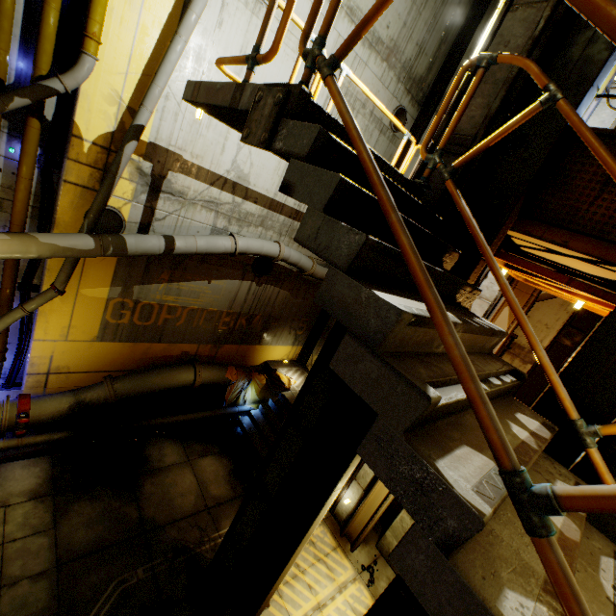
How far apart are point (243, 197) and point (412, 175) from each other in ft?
20.0

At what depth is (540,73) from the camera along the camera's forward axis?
274cm

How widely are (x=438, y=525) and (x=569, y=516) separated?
128 centimetres

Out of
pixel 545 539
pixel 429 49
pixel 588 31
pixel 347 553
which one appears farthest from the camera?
pixel 429 49

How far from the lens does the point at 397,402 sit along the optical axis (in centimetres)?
141

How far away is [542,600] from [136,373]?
31.6 feet

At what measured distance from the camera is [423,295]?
1.52 m

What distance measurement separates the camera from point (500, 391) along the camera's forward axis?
7.61 feet

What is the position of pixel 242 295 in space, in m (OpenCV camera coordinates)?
(-2.30, -0.42, 10.74)

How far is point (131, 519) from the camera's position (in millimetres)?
6883

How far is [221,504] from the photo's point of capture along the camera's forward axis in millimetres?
8047

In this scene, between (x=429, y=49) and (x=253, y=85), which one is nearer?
(x=253, y=85)

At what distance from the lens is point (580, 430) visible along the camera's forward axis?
7.58 ft

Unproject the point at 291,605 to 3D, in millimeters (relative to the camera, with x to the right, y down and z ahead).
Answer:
(-367, 6495, 6715)

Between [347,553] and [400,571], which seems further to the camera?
[347,553]

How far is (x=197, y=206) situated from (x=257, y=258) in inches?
101

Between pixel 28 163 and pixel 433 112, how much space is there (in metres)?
11.9

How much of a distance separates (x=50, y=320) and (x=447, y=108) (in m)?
9.34

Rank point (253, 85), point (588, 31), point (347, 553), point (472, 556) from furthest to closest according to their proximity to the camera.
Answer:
point (347, 553) → point (588, 31) → point (253, 85) → point (472, 556)

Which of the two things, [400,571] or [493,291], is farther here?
[493,291]

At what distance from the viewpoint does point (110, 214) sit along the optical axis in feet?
23.7

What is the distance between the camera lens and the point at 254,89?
8.60 ft

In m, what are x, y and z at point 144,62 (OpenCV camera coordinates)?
(-3.34, -5.04, 6.31)
